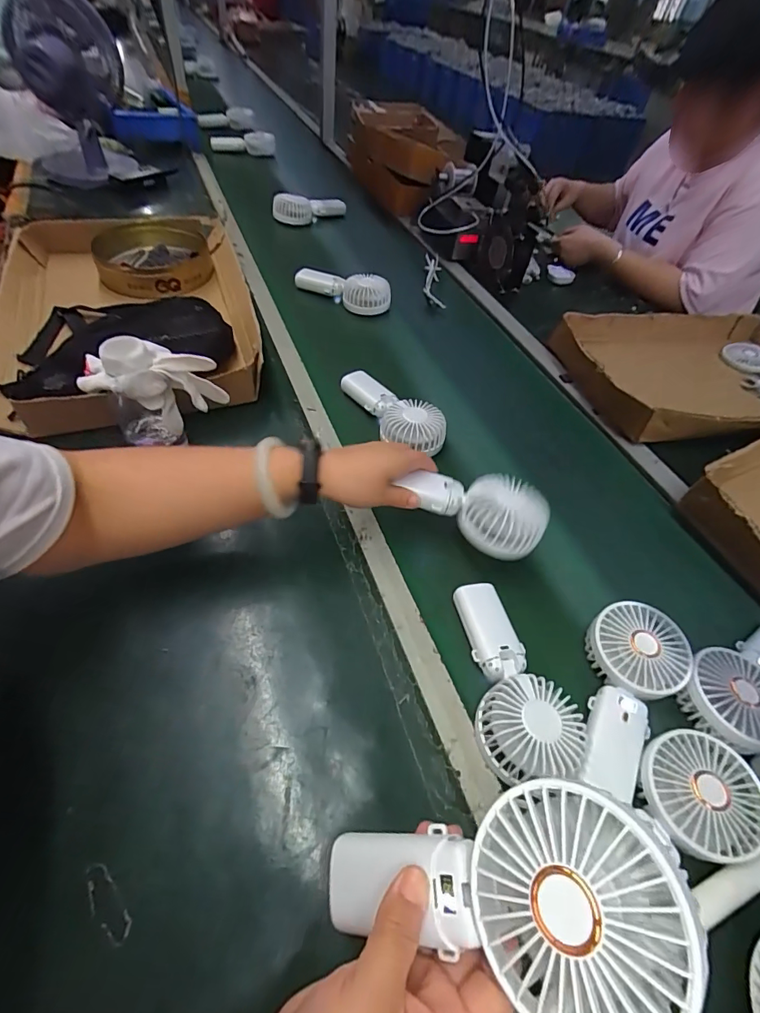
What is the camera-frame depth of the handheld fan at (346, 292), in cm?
84.7
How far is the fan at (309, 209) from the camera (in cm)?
104.9
